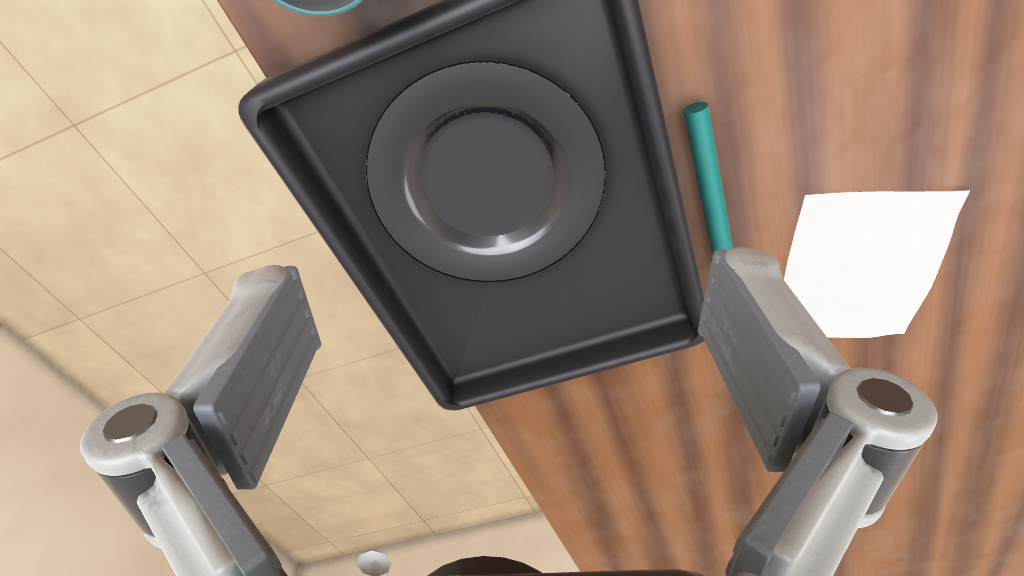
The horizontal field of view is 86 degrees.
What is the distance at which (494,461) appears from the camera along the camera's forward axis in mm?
1830

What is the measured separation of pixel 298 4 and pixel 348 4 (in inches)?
1.00

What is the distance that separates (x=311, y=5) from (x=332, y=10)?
0.02m

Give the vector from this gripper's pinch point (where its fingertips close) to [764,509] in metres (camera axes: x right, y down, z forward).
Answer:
(0.036, 0.028, -0.061)

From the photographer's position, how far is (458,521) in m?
2.04

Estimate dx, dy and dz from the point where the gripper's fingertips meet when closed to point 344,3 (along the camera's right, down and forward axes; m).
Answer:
(-0.079, -0.138, 0.129)

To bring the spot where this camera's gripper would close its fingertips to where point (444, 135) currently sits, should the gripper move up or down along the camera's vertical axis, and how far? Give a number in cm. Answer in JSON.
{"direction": "up", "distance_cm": 10.1}

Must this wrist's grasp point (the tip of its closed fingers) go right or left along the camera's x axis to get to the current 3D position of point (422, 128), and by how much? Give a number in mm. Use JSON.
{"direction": "left", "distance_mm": 55}

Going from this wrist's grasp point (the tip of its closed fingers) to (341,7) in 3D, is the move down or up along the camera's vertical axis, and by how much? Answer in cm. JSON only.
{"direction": "up", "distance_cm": 13.1}

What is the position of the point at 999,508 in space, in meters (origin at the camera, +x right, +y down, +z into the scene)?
(0.576, 0.261, 0.655)

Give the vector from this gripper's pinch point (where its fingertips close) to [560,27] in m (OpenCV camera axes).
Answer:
(0.030, -0.156, 0.191)

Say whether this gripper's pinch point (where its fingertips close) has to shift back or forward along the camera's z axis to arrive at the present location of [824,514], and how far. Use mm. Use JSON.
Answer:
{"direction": "back", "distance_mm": 58}

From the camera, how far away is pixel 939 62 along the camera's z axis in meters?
0.35

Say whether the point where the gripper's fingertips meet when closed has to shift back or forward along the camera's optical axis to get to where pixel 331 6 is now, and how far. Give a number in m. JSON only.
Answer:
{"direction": "forward", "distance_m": 0.128}

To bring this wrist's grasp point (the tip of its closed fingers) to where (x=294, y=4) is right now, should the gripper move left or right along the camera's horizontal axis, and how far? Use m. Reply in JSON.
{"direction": "left", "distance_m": 0.099}

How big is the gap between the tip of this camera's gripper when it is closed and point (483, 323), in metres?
0.33

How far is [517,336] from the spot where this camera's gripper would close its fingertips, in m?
0.34

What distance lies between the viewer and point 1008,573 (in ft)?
2.46

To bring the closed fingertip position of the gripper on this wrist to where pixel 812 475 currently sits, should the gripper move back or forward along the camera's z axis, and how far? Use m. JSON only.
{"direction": "back", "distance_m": 0.057}
